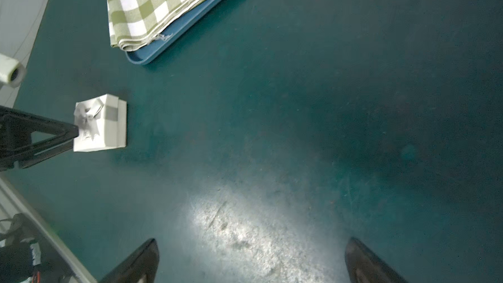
> Need the left-right offset of the box at pixel (98, 113) wrt the fingertips. Answer in m.
left: 0.222
> How much approach distance remains between the fingertips and the box at pixel (98, 113), in m? Number only.
0.201
> In the approach direction, what's the distance between the fingertips and the blue tray at pixel (141, 56), in m? Number only.
0.269
> How far is the blue tray at pixel (141, 56) displaced sideways from the gripper fingers, in m?
left: 0.176
> you need to point at the blue tray at pixel (141, 56) - up or down in your camera picture?
up
